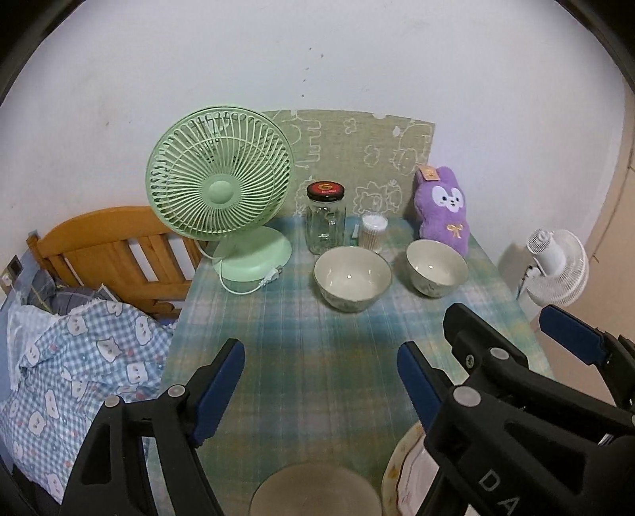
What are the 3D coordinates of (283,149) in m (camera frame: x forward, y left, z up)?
(0.295, 0.049, 0.173)

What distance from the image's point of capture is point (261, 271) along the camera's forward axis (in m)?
0.458

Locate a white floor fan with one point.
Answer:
(556, 270)

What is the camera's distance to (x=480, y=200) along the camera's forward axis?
0.572 m

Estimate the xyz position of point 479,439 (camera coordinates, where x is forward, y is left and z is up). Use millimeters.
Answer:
(37, -36, -36)

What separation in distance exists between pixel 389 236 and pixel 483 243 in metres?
0.405

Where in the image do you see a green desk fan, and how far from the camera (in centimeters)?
(220, 191), 27.9 centimeters

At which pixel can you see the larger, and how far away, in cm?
[351, 278], 42.4 cm

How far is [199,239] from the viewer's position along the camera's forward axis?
34.9 centimetres

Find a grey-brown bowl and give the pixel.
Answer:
(316, 492)

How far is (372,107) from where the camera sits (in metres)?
0.413

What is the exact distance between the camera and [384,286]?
37.3 centimetres

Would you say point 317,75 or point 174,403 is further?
point 317,75

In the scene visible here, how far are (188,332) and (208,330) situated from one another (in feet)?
0.124

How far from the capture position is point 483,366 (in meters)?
0.061

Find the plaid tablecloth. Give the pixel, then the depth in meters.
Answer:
(318, 341), 0.367 meters

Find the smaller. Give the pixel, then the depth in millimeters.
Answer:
(437, 268), 441 millimeters

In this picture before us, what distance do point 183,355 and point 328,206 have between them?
362mm

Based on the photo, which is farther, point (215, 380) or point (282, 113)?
point (282, 113)

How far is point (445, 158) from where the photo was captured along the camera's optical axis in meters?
0.491

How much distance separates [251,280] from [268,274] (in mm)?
39

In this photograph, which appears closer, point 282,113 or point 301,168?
point 282,113

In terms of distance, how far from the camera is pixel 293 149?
474mm
